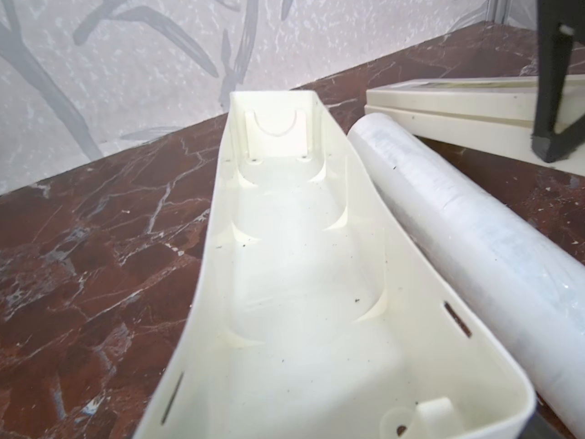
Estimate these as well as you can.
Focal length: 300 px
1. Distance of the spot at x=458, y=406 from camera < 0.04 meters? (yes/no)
No
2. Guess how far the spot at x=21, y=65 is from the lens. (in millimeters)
444 millimeters
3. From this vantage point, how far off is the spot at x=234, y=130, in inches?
12.3 inches
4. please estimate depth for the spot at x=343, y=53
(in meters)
0.568 meters
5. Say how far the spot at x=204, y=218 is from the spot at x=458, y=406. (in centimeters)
28.4 centimeters
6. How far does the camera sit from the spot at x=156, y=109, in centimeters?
51.5 centimeters
